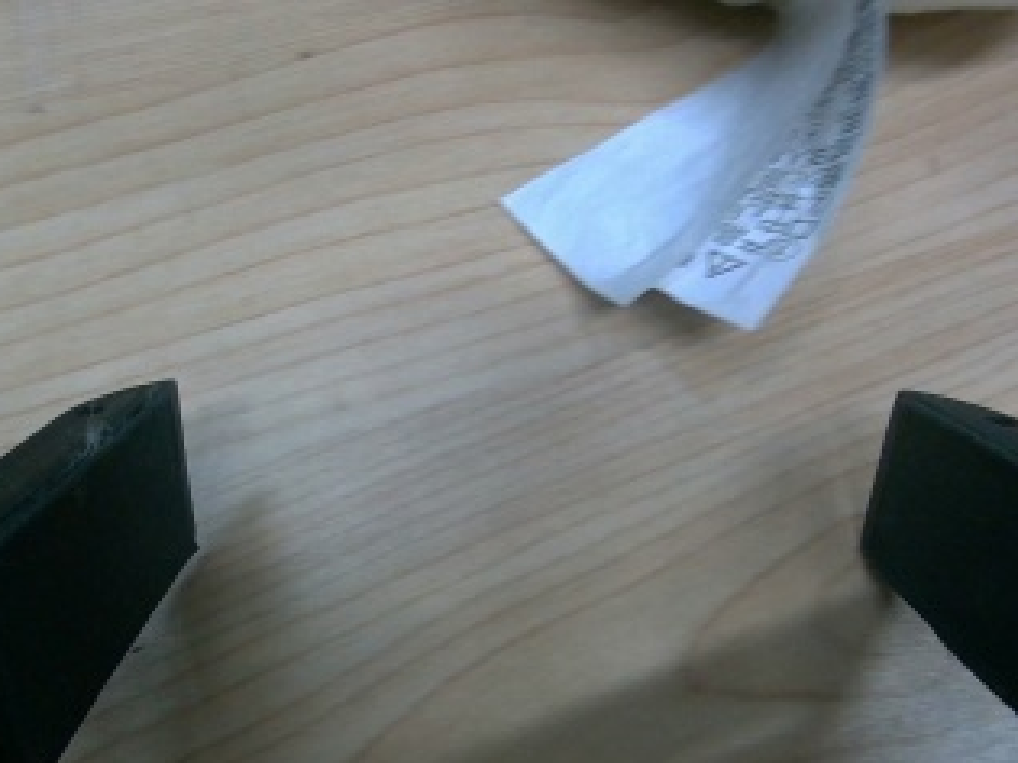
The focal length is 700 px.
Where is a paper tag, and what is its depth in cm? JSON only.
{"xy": [686, 208], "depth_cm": 11.7}
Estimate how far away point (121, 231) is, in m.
0.126
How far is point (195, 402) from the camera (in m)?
0.110
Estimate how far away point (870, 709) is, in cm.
8.8
